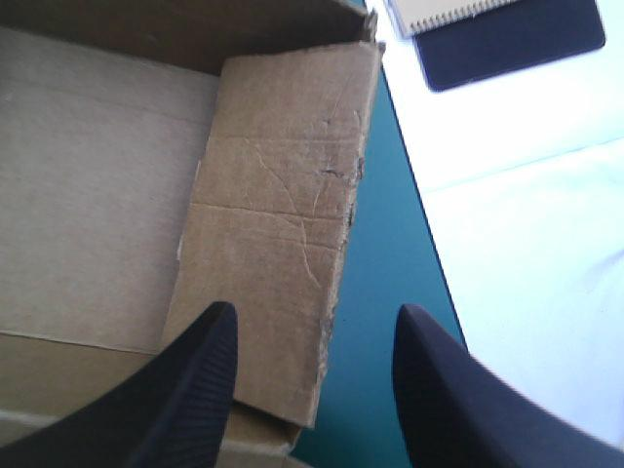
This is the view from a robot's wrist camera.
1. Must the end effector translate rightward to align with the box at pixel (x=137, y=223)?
No
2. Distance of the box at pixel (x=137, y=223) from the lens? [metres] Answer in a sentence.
Seen from the camera, the box at pixel (x=137, y=223) lies at a depth of 0.312 meters.
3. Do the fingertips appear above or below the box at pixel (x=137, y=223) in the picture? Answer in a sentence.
In the picture, the fingertips are below the box at pixel (x=137, y=223).
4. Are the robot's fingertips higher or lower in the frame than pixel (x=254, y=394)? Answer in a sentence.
In the frame, the robot's fingertips appear higher than pixel (x=254, y=394).
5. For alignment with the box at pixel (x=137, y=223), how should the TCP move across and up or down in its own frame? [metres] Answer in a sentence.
In the gripper frame, pointing the fingers straight at the box at pixel (x=137, y=223) calls for a shift of 0.114 meters left and 0.045 meters down.
